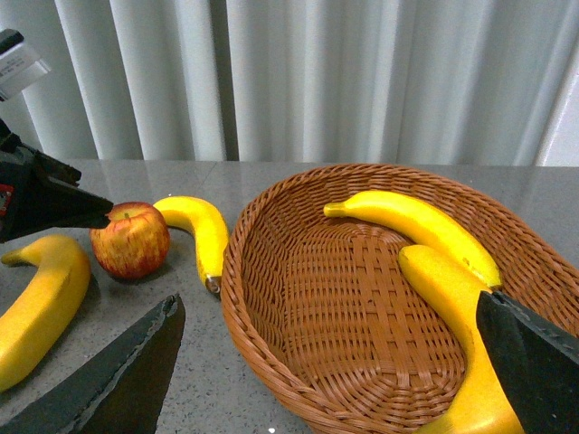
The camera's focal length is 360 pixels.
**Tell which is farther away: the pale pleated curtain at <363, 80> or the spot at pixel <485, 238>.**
the pale pleated curtain at <363, 80>

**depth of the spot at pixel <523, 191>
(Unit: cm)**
52.8 centimetres

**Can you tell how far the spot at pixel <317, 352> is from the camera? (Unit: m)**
0.262 metres

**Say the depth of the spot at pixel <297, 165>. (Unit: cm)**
62.5 centimetres

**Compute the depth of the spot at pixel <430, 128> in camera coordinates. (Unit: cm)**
64.0 centimetres

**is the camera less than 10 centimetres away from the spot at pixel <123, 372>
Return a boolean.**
true

